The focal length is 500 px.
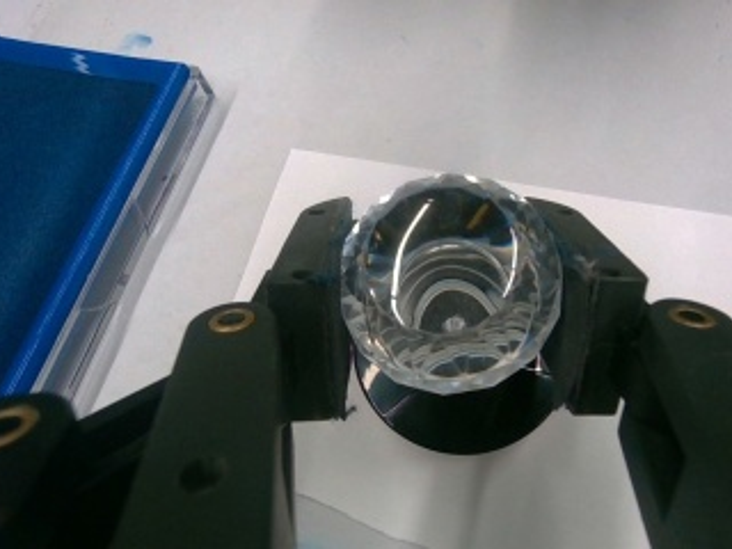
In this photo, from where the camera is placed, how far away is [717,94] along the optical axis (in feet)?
0.474

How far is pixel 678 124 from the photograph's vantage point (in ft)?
0.471

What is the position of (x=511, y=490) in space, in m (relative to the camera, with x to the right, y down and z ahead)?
(0.035, 0.053, 0.117)

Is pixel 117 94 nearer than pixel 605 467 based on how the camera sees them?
No

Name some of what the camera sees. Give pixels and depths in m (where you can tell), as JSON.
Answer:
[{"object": "small white paper sheet", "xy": [659, 250], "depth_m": 0.131}, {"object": "faceted clear crystal ball", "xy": [451, 282]}]

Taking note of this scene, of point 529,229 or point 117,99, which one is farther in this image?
point 117,99

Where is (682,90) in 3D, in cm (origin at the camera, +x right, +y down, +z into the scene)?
(10.0, -5.8, 14.7)

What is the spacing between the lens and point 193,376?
2.63 inches

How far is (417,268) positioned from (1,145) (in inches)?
6.16

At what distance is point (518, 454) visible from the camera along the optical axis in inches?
4.73

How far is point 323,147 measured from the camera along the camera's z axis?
16.4 cm

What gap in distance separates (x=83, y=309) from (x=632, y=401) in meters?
0.140

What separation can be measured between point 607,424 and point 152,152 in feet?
0.498

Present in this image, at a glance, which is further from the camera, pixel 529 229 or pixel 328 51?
pixel 328 51

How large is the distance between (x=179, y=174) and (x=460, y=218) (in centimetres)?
12.0

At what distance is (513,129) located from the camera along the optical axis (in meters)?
0.154

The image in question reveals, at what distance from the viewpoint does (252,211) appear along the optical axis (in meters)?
0.160

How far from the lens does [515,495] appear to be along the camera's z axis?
11.7 cm
